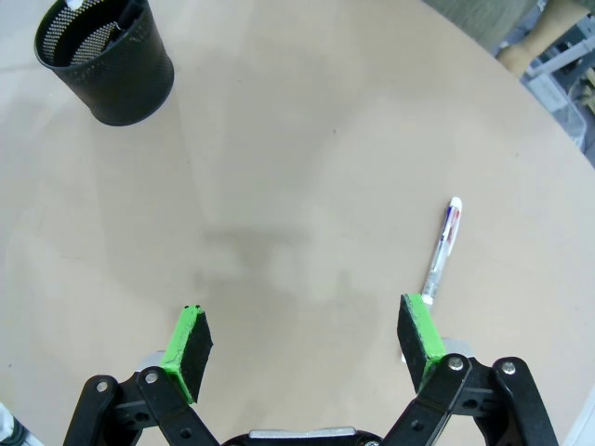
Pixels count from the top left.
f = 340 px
<question>If you stretched a string from the spot at pixel (542,243) straight to the spot at pixel (225,303), how long would it be? Round it.</question>
<answer>Measured in 3D, the distance from the spot at pixel (542,243) to the spot at pixel (225,303) is 12 inches.</answer>
<question>whether the spot at pixel (547,200) is farther from the viewer than the spot at pixel (225,303)
(yes/no)</question>
<answer>yes</answer>
<question>The spot at pixel (440,85) from the spot at pixel (120,333), distance? Round it.</question>
<answer>The spot at pixel (440,85) and the spot at pixel (120,333) sit about 14 inches from each other.</answer>
<question>How much distance lies between the spot at pixel (367,182) and the spot at pixel (410,345), point to point? Round it.</question>
<answer>Going straight from the spot at pixel (367,182) to the spot at pixel (410,345) covers 7 inches.</answer>
<question>What is the depth value of the spot at pixel (410,345)? Round it.</question>
<answer>In camera coordinates, the spot at pixel (410,345) has a depth of 4 inches.</answer>
<question>Guess how far the spot at pixel (440,85) is from the lens. Round it.</question>
<answer>The z-distance from the camera to the spot at pixel (440,85) is 11 inches.</answer>
